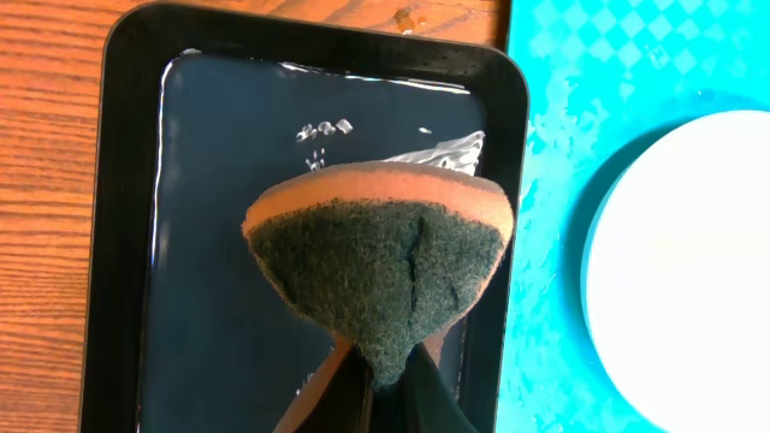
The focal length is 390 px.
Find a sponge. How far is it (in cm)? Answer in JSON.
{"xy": [378, 236], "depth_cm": 6.8}
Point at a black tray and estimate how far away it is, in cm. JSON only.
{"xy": [161, 29], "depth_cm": 17.3}
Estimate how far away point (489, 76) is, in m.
0.194
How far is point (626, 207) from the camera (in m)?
0.224
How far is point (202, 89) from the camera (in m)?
0.198
